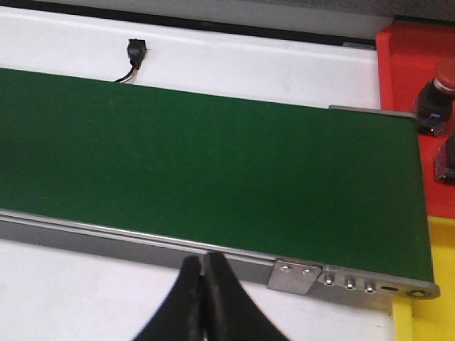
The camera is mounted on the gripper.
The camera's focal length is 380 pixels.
* **Vertical direction from the gripper's centerline to the yellow tray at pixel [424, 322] in wrist view:** down
* **TCP lateral offset to the yellow tray:** right by 7.1 inches
* **distance camera to the yellow tray:** 12.5 inches
